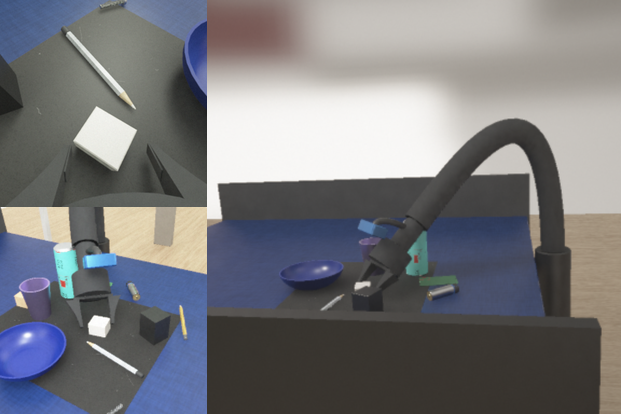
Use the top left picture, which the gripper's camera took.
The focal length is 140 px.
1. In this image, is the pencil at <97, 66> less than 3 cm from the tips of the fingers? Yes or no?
No.
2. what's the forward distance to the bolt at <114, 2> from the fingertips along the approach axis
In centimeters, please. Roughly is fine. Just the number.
16
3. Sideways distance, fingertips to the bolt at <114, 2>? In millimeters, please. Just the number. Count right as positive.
18
